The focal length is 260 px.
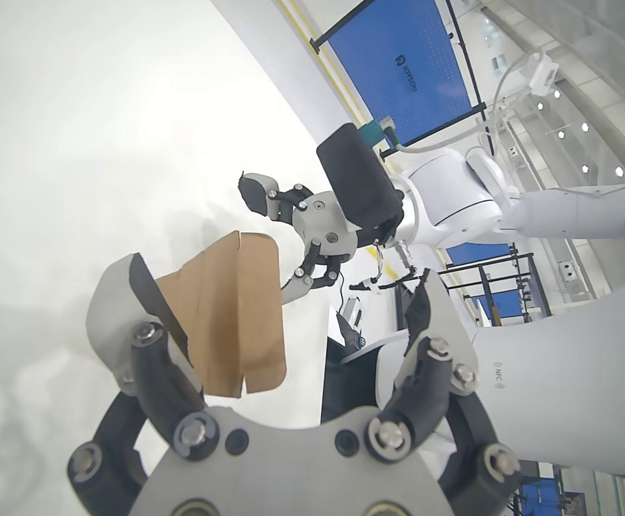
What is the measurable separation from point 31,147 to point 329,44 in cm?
301.2

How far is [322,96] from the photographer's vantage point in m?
2.391

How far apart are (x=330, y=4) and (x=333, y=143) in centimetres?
291.1

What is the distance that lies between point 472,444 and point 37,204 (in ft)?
0.967

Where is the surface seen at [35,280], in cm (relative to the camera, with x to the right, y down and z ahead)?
(-20.4, 1.6, 16.5)

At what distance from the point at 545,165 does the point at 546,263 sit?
1.764 meters

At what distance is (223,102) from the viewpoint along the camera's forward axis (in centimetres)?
38.1

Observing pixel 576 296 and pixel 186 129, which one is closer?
pixel 186 129

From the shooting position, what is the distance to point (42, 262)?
17.1 centimetres

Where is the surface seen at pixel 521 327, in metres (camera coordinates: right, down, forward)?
(0.352, 0.116, 0.434)

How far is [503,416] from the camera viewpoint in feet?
1.217

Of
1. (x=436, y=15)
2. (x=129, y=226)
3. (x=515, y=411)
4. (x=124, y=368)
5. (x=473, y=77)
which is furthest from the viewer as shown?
(x=473, y=77)

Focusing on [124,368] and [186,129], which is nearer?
[124,368]

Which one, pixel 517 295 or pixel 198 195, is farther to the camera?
pixel 517 295

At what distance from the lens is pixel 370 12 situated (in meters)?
2.152

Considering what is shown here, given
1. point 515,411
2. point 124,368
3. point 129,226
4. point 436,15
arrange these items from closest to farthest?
point 124,368
point 129,226
point 515,411
point 436,15

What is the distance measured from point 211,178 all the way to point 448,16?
2.938 m

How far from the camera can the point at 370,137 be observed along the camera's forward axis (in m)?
0.176

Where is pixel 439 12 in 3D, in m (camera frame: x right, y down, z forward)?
(1.068, -2.045, 2.068)

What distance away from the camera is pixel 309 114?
211.8 centimetres

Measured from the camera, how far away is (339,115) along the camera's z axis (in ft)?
8.527

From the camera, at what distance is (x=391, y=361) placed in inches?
21.15

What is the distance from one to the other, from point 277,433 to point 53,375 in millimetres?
212
